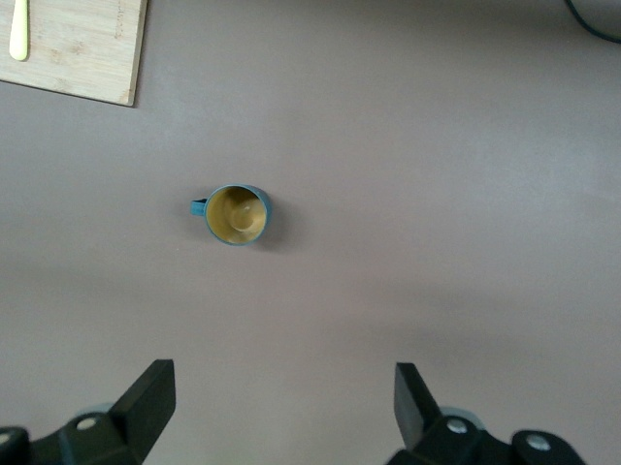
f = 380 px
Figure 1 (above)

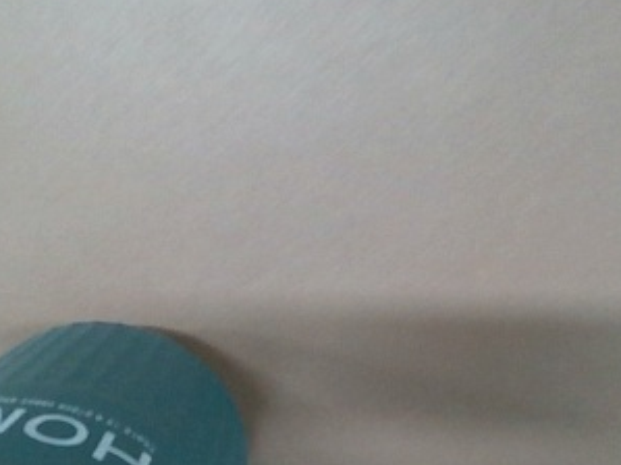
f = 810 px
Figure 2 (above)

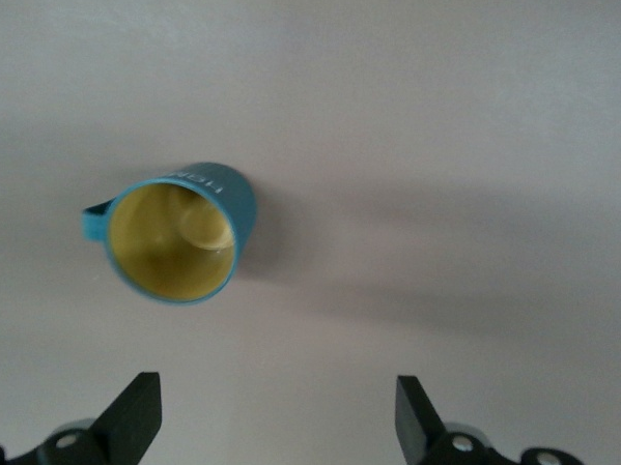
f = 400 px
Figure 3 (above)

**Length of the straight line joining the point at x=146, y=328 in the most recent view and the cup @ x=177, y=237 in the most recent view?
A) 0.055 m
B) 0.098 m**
B)

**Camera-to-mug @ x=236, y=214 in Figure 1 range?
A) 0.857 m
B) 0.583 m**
B)

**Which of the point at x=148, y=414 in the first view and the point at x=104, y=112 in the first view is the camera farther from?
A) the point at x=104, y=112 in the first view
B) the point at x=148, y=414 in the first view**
A)

